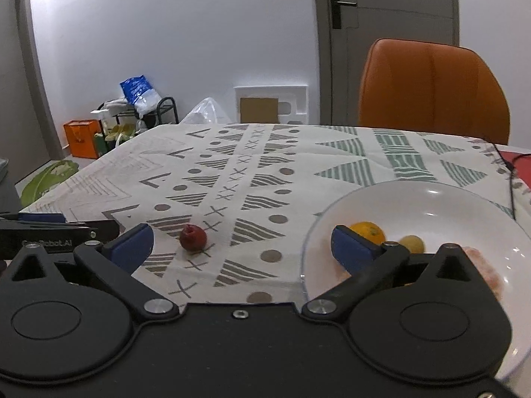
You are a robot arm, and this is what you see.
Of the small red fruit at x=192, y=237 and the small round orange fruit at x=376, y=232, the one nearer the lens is the small round orange fruit.
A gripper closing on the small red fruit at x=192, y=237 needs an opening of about 2.6 centimetres.
